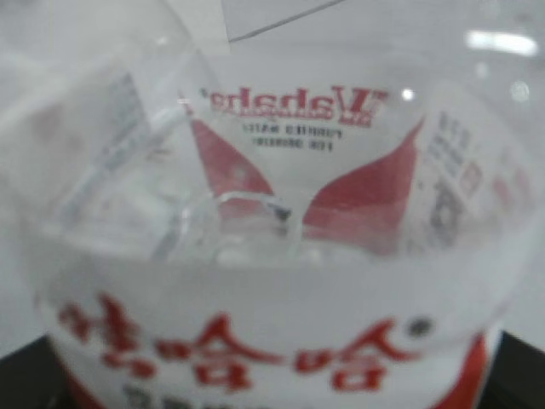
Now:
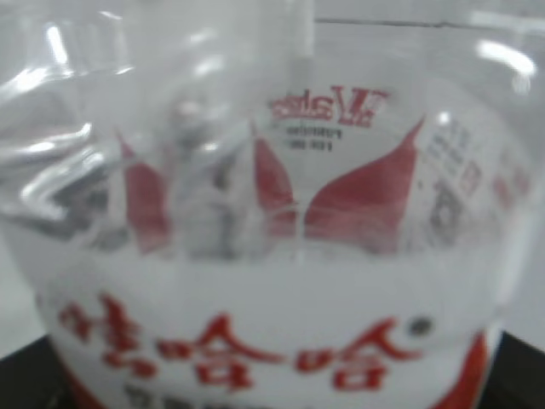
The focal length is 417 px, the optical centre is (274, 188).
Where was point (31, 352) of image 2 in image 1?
on the gripper
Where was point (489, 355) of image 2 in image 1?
on the gripper
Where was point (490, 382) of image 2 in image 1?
on the gripper
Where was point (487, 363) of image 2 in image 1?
on the gripper
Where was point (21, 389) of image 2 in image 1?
on the gripper
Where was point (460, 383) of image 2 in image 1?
on the gripper
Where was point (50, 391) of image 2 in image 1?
on the gripper
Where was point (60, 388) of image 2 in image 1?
on the gripper
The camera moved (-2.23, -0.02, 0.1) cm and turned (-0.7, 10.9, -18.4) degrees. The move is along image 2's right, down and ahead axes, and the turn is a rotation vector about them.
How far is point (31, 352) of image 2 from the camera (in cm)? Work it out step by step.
In image 1: it moves with the camera, so can't triangulate
Depth ≈ 7.1 cm
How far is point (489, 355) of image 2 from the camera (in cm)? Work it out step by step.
In image 1: it moves with the camera, so can't triangulate
Depth ≈ 6.8 cm
